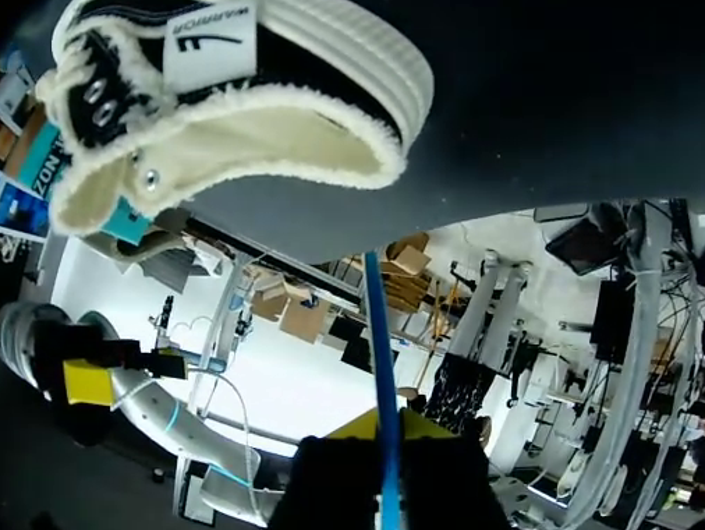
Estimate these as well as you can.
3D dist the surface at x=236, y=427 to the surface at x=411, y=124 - 140.3 in.
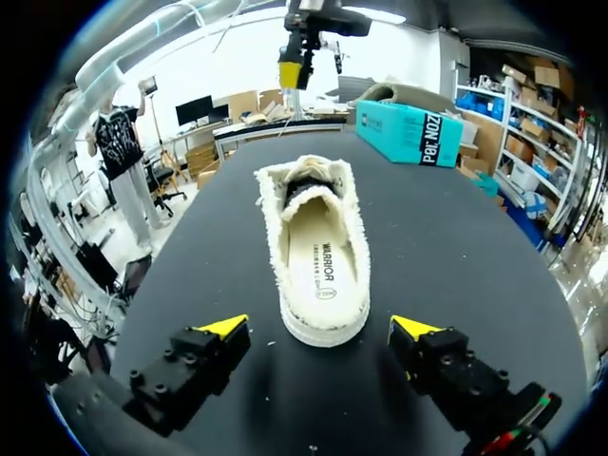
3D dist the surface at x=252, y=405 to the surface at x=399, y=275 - 7.5 in.
